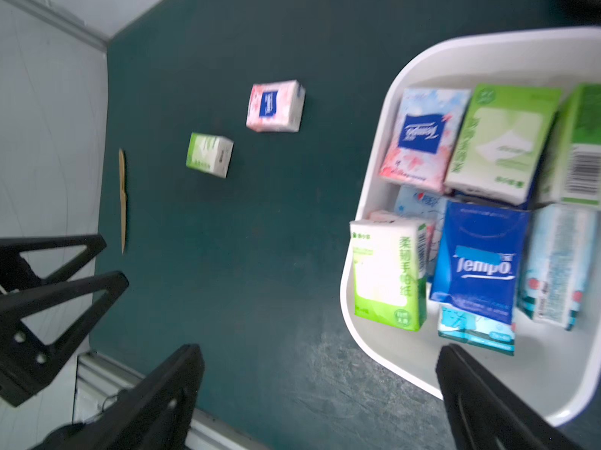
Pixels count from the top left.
**Question:** Given the shallow white plastic storage box at 552,373, is the green packet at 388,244 left or right of it in the image?
**Answer:** Left

**Question:** Please say whether the green packet is narrow enough for gripper fingers that open to 0.82 inches. Write 1 for yes and 0 for no.
**Answer:** 0

**Question:** To place the green packet at the shallow white plastic storage box at 552,373, would a person move it down or up in the picture?
**Answer:** Down

